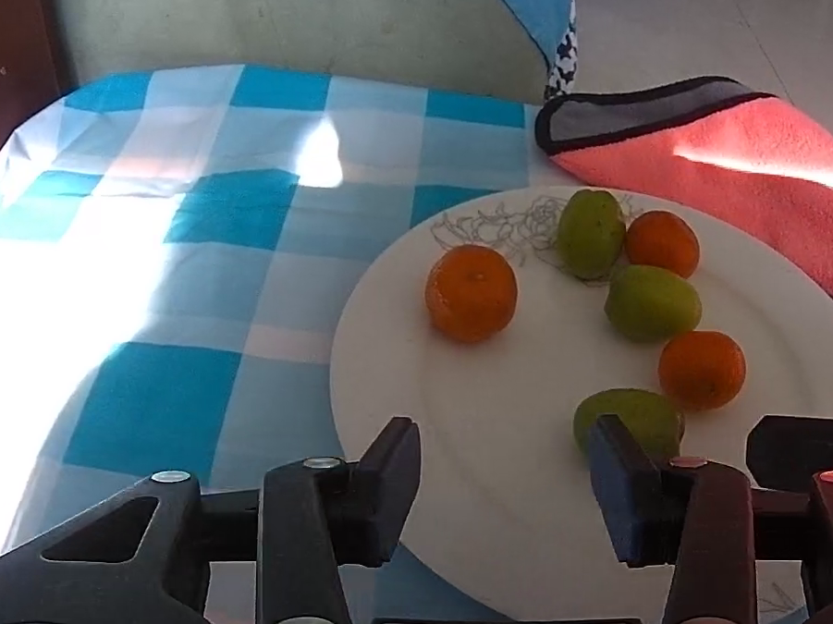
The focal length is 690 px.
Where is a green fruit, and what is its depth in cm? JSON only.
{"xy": [654, 306], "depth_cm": 24.6}
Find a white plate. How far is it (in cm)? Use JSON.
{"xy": [505, 519], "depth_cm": 19.4}
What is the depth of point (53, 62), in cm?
34.5
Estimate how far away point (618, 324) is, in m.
0.254
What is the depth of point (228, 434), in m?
0.212
